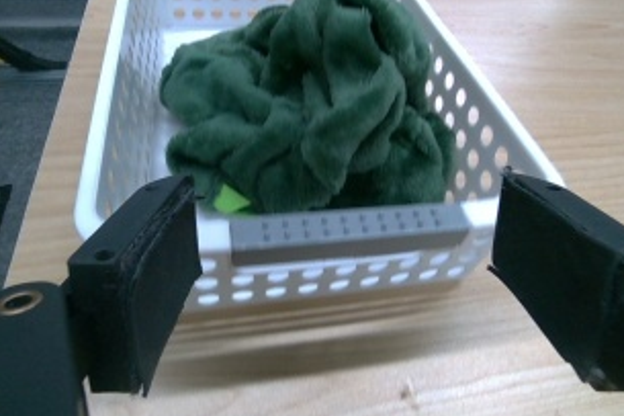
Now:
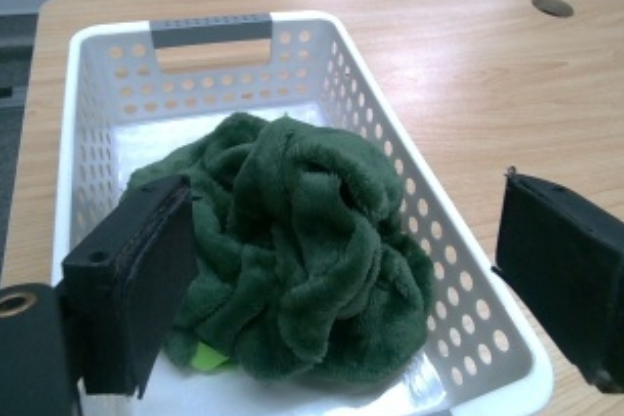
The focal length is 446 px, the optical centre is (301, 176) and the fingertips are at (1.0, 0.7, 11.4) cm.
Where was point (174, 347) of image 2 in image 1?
[199, 187]
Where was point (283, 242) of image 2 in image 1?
[312, 87]
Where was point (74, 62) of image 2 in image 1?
out of view
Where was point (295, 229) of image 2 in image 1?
[325, 65]
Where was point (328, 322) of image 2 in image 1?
[349, 144]
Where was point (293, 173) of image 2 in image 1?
[327, 3]
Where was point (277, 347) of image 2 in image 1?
[298, 179]
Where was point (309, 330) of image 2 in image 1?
[331, 149]
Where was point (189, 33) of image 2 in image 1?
out of view
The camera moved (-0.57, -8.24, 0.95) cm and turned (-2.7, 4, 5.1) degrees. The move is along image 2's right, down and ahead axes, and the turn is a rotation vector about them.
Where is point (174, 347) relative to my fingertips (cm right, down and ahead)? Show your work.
Same point in image 1: (199, 187)
Lens distortion: small
Without the rotation = (199, 187) rotated by (2.7, -4, -5.1) degrees = (166, 177)
Disparity in y = 177 - 347 = -170 px
Pixels from centre = 177 - 176 = 1 px
Depth = (focal length * move down - pixels from centre * move ahead) / disparity = (446 * (-8.24) - 1 * 0.95) / (-170) = (-3675.04 - 0.95) / (-170) = -3675.99 / (-170) = 21.6 cm
Right of the camera = (x - centre x) * depth / focal length = (174 - 301) * 21.6 / 446 = -6.2 cm
Down from the camera = (y - centre y) * depth / focal length = (347 - 176) * 21.6 / 446 = 8.3 cm
From the fingertips = (right, down, depth) - fingertips = (-6.2, 8.3, 21.6) - (1.0, 0.7, 11.4) = (-7.2, 7.6, 10.2) cm
Would closing now pinch that exact spot? no
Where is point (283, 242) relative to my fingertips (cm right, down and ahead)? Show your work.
Same point in image 1: (312, 87)
Lens distortion: small
Without the rotation = (312, 87) rotated by (2.7, -4, -5.1) degrees = (272, 66)
Disparity in y = 66 - 242 = -176 px
Pixels from centre = 66 - 176 = -110 px
Depth = (focal length * move down - pixels from centre * move ahead) / disparity = (446 * (-8.24) - (-110) * 0.95) / (-176) = (-3675.04 - (-104.5)) / (-176) = -3570.54 / (-176) = 20.3 cm
Right of the camera = (x - centre x) * depth / focal length = (283 - 301) * 20.3 / 446 = -0.8 cm
Down from the camera = (y - centre y) * depth / focal length = (242 - 176) * 20.3 / 446 = 3.0 cm
From the fingertips = (right, down, depth) - fingertips = (-0.8, 3.0, 20.3) - (1.0, 0.7, 11.4) = (-1.8, 2.3, 8.9) cm
Would closing now pinch that exact spot? no
